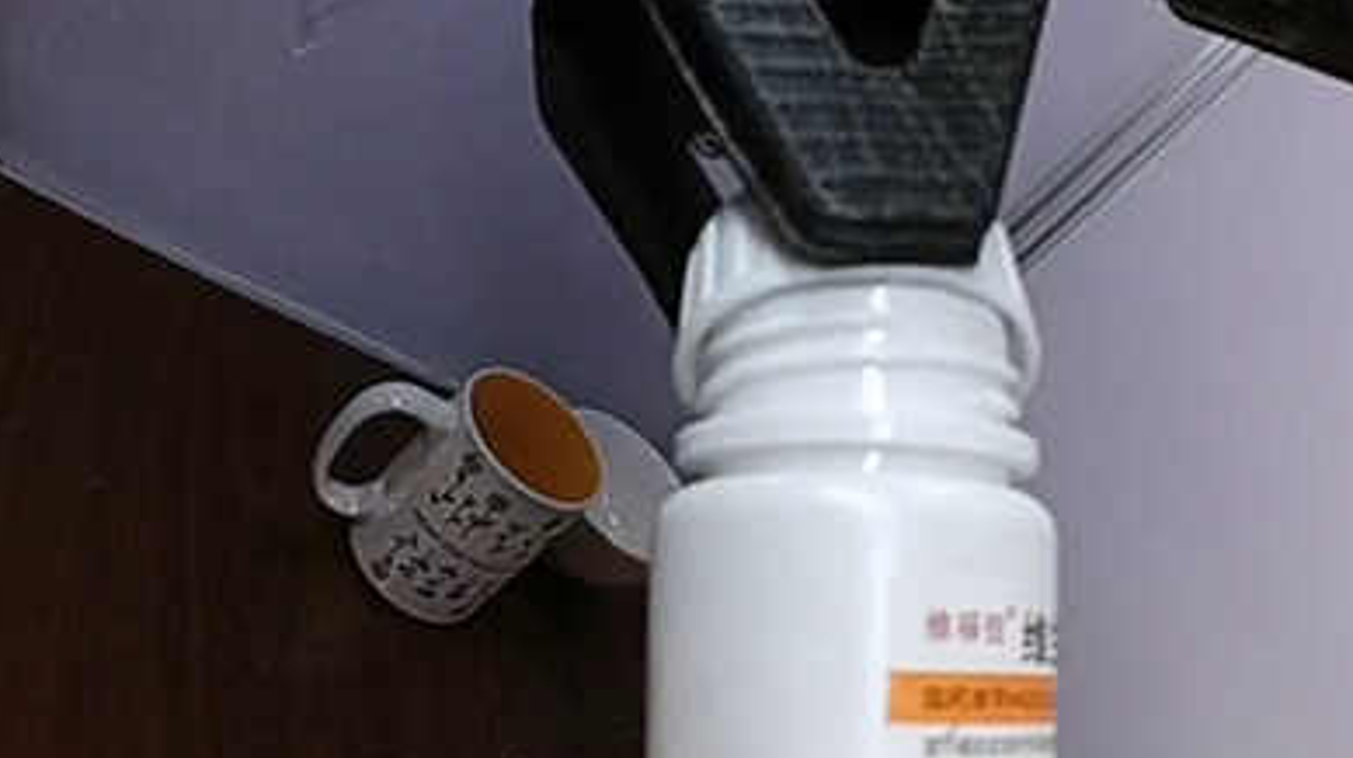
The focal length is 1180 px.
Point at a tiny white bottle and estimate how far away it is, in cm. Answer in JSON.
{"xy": [850, 749], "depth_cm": 7.3}
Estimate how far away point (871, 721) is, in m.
0.074
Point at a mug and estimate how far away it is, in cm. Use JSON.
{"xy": [502, 467], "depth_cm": 52.9}
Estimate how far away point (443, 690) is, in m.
0.554
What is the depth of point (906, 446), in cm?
8.3
